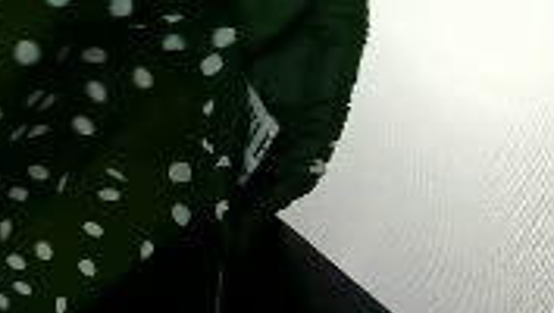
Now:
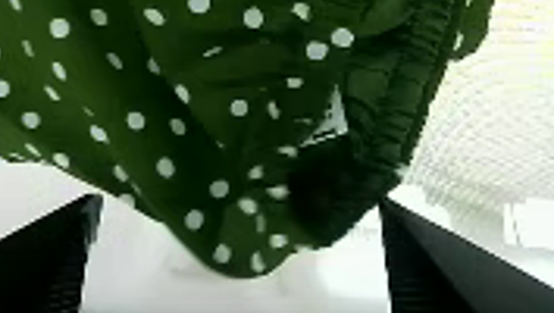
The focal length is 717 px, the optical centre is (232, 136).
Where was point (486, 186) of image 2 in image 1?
[524, 257]
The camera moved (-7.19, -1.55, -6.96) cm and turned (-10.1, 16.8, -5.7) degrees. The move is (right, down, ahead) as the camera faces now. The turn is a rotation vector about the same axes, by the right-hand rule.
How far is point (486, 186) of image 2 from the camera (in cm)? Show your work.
Same point in image 1: (524, 257)
Lens distortion: small
With the camera's turn undone = (524, 257) rotated by (10.1, -16.8, 5.7) degrees = (290, 141)
Parallax in x = 290 - 486 = -196 px
Pixels from centre = 290 - 232 = 58 px
Depth = (focal length * move right - pixels from centre * move ahead) / parallax = (717 * (-7.19) - 58 * (-6.96)) / (-196) = (-5155.23 - (-403.68)) / (-196) = -4751.55 / (-196) = 24.2 cm
